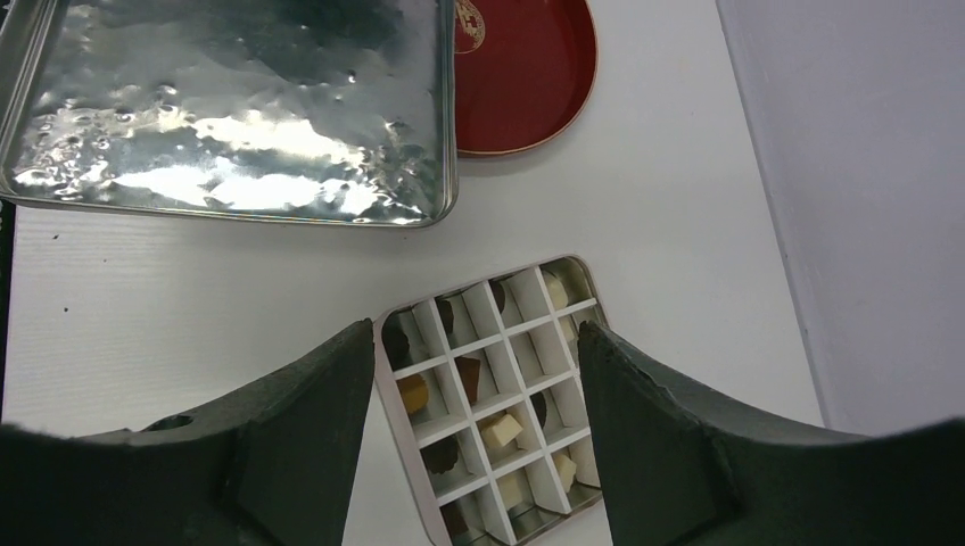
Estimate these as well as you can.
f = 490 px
How far must the end effector move forward until its tips are level with the red plate located at (524,39), in m? A rough figure will do. Leave out the unit. Answer: 0.42
How far must the end effector move forward until its tips are level with the silver tin located at (219,108), in m? A rough figure will do. Leave out the unit. Answer: 0.11
Tell me if the red plate located at (524,39) is further right than the fingers. (Y/N) Answer: Y
how far sideways is the silver tin located at (219,108) from the tool tip
Answer in m. A rough figure will do. Leave out the unit. Positive means left. Answer: +0.11
